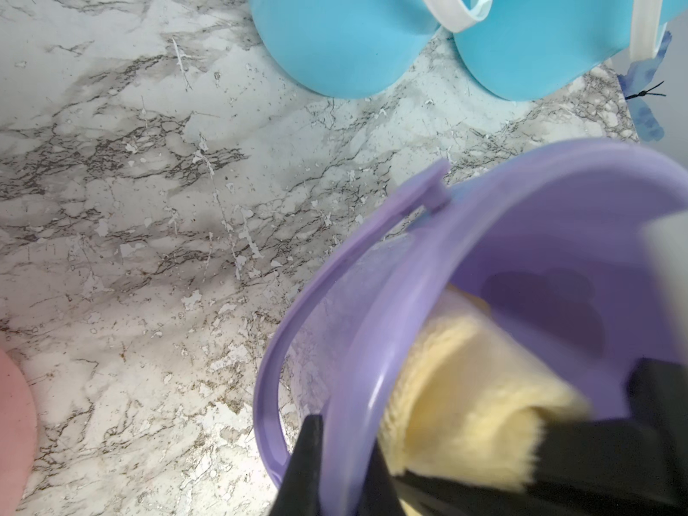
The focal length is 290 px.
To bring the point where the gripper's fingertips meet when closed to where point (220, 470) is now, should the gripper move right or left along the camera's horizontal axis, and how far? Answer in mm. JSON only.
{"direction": "left", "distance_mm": 90}

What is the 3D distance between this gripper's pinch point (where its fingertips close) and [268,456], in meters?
0.06

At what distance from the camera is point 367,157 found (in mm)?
292

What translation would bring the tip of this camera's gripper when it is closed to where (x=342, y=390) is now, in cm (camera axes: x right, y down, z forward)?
(0.4, -2.3, -2.6)

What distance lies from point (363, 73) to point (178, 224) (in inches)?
7.60

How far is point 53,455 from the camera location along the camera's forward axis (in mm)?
184

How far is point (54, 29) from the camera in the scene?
219 mm

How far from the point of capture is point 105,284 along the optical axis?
0.21 meters

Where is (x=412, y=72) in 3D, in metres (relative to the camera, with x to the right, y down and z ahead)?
(0.074, -0.191, 0.326)

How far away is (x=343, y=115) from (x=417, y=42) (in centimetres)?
8.5

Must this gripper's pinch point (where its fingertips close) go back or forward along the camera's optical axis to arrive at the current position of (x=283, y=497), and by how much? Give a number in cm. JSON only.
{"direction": "back", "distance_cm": 3.4}

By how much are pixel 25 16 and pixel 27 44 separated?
0.02 meters

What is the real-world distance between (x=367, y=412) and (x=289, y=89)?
28.3 centimetres

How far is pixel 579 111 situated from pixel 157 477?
60.4 centimetres

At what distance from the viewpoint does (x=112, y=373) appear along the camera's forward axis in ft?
0.66

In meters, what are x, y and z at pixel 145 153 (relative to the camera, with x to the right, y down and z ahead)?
(-0.161, -0.079, 0.227)

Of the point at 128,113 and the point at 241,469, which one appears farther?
the point at 128,113

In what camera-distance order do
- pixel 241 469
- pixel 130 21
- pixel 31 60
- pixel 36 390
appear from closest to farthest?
pixel 241 469
pixel 36 390
pixel 31 60
pixel 130 21

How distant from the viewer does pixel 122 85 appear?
22.9cm

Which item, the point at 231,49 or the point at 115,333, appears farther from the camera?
the point at 231,49

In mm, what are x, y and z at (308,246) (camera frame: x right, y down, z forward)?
(-32, -9, 261)

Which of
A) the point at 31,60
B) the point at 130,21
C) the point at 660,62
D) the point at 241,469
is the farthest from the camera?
the point at 660,62

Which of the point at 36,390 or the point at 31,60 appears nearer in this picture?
the point at 36,390

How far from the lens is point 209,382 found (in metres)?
0.22

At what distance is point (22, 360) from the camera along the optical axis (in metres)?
0.18

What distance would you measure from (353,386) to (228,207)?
0.701 feet

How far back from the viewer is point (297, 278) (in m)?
0.25
